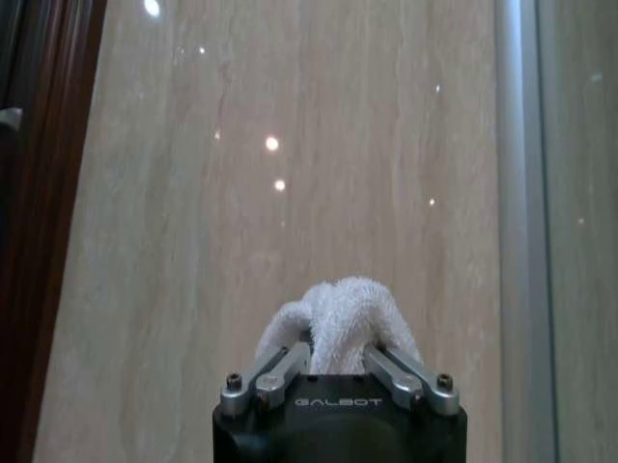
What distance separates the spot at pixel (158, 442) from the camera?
11.9 inches.

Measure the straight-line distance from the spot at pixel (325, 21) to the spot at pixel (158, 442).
15.2 inches.

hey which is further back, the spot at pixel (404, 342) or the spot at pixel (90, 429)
The spot at pixel (90, 429).

